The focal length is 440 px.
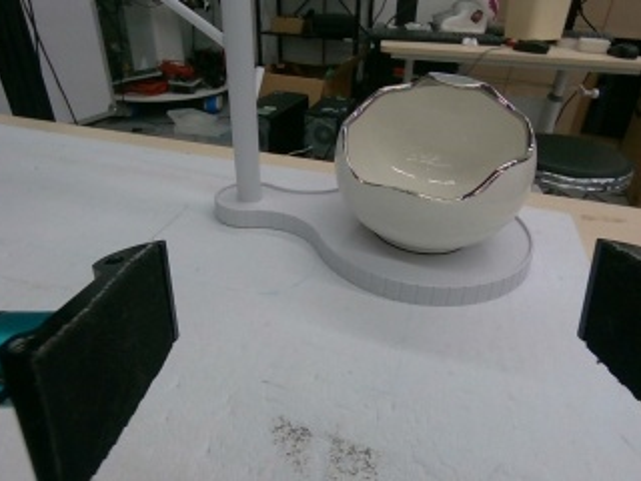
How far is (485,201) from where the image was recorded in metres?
0.251

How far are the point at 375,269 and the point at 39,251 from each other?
24.1cm

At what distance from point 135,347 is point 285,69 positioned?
289.8cm

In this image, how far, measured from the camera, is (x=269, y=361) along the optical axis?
0.233 meters

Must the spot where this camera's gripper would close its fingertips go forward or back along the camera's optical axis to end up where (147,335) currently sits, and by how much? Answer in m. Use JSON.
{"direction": "back", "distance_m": 0.029}

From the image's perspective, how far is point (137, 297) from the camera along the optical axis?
81 mm

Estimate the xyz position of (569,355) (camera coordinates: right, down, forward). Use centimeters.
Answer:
(14.0, 6.5, 24.0)

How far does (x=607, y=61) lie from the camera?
1.278m

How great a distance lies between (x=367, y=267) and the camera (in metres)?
0.287

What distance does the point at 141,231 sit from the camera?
0.342m

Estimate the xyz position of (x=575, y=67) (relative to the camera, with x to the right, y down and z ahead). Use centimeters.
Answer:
(77.6, -52.6, 129.5)

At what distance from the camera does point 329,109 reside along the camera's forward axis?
1.794 metres

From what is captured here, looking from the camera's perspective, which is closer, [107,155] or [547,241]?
[547,241]

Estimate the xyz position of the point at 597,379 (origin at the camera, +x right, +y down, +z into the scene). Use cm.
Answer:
(14.7, 7.4, 22.5)

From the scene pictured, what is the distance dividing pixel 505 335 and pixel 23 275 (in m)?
0.311

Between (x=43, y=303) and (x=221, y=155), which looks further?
(x=221, y=155)

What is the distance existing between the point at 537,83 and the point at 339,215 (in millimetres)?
1812

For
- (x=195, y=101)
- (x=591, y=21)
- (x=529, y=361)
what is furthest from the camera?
(x=195, y=101)

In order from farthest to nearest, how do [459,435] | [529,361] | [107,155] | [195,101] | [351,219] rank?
[195,101] > [107,155] > [351,219] > [529,361] > [459,435]

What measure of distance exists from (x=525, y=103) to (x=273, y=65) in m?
1.628

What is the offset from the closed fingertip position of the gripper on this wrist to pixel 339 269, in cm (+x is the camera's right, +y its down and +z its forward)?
(0.2, 1.1, 18.7)

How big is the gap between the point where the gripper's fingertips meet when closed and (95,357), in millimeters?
65

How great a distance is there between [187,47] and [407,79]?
218.5 centimetres

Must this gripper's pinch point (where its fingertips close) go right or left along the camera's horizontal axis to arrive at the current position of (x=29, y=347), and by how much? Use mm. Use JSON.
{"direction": "left", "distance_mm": 49}

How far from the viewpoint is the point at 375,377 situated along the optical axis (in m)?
0.225

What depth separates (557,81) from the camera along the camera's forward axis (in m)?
1.654

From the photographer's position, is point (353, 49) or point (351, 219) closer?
point (351, 219)
